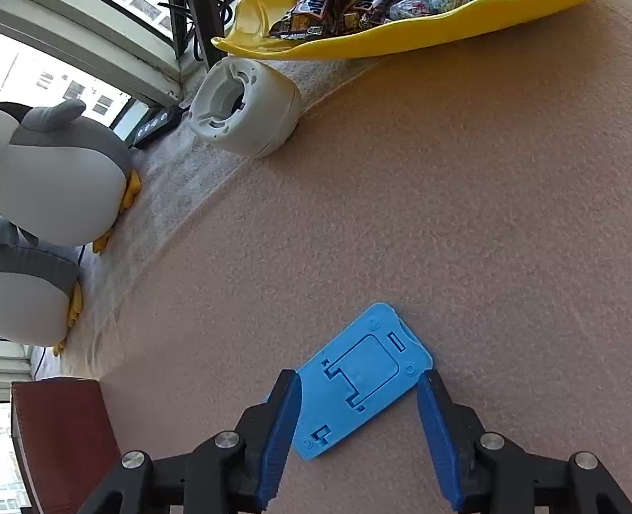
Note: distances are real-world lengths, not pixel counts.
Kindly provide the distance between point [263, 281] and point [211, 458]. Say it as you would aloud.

Eleven centimetres

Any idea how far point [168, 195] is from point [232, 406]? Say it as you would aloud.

Seventeen centimetres

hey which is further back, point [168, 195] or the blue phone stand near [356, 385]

Point [168, 195]

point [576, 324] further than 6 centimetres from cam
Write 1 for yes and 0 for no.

1

